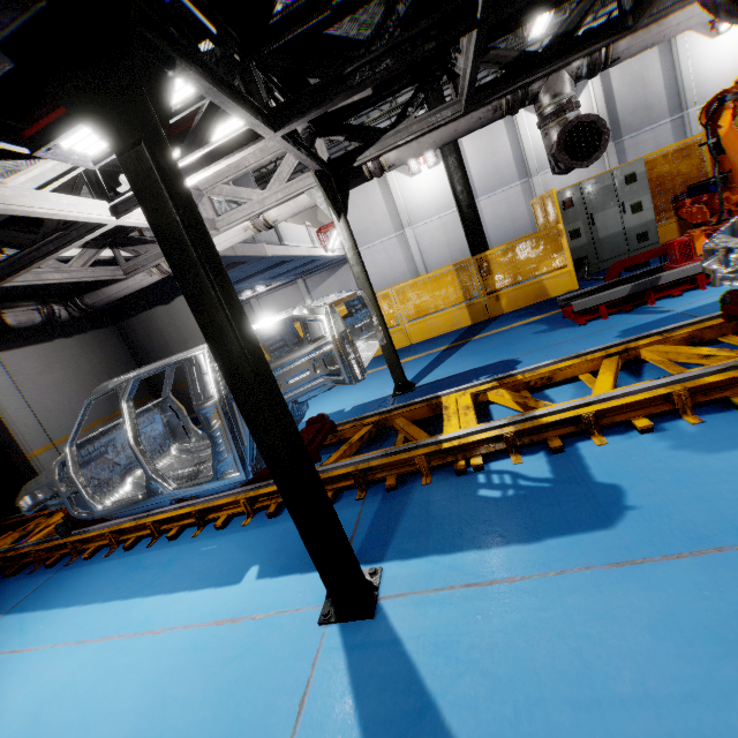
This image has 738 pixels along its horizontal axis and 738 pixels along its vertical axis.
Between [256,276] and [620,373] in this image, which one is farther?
[256,276]

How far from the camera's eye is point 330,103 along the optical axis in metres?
3.29

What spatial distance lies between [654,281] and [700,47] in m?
24.0

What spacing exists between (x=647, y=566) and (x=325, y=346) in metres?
2.43

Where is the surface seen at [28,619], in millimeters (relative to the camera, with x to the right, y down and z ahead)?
(-3340, 2459, 3617)

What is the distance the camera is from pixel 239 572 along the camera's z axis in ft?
10.1

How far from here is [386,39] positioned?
3117 millimetres

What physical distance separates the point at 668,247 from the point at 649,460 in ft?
15.7

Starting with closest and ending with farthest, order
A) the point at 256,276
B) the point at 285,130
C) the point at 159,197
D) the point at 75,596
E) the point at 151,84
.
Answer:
the point at 159,197 → the point at 151,84 → the point at 285,130 → the point at 75,596 → the point at 256,276

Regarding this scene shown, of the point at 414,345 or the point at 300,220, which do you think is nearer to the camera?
the point at 414,345

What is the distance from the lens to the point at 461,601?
208cm

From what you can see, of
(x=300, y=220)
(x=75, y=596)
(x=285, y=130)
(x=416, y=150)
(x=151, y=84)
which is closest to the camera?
(x=151, y=84)

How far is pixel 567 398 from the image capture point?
381 cm

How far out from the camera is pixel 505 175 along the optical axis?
72.5 ft

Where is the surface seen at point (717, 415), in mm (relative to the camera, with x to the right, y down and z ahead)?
(2587, 346, 2736)

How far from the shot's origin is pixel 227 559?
10.9 feet

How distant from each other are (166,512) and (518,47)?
1906cm

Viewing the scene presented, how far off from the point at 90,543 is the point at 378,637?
4.44 m

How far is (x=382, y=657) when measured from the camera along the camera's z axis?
1939mm

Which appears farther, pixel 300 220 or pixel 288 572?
pixel 300 220

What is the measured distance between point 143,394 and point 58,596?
7.90 meters

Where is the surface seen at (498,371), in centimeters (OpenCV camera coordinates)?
(185, 4, 527)

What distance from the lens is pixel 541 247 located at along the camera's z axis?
8289mm
